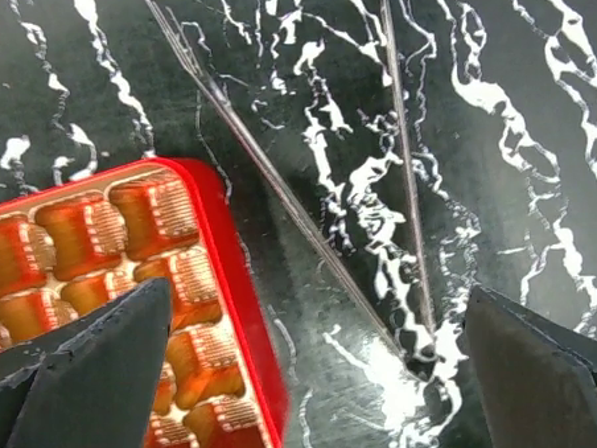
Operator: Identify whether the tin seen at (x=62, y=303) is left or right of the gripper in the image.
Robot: left
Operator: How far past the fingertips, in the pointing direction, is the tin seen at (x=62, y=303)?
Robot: 8.8 cm
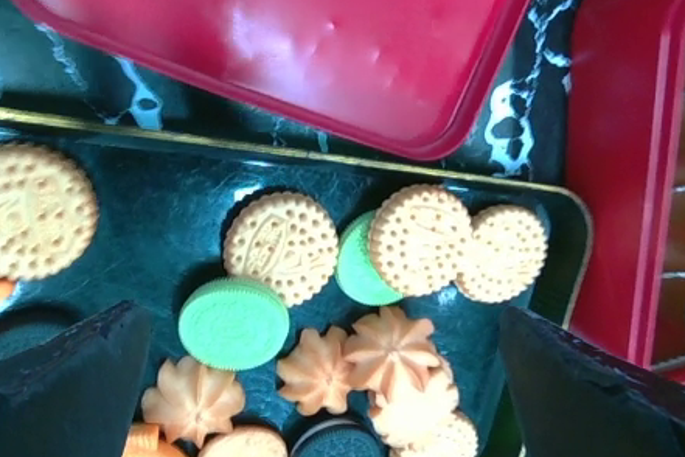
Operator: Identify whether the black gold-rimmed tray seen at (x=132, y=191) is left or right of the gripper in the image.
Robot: left
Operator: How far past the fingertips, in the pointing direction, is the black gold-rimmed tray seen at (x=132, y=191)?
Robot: 7.8 cm
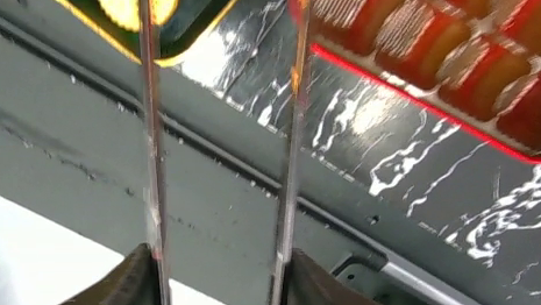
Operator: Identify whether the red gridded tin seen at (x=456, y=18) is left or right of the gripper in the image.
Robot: right
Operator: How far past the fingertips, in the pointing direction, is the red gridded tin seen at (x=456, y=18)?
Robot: 17.8 cm
